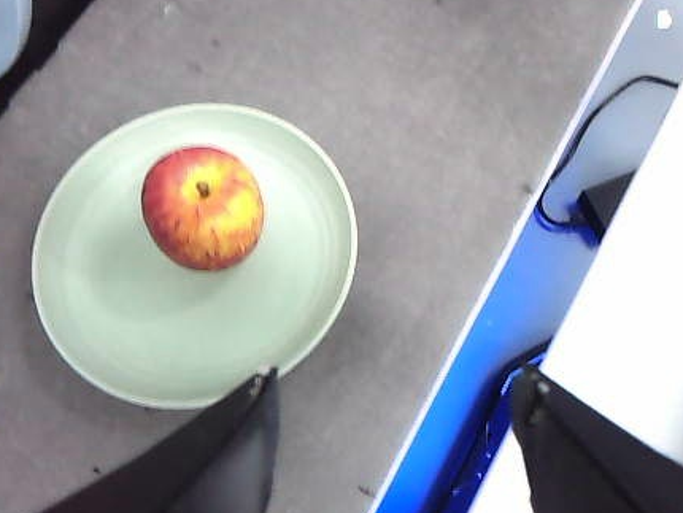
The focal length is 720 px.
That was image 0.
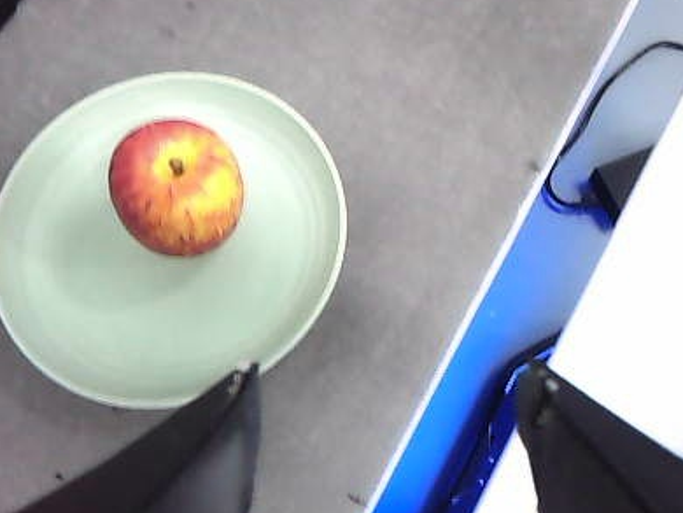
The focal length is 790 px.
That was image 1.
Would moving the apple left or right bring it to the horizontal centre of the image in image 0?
right
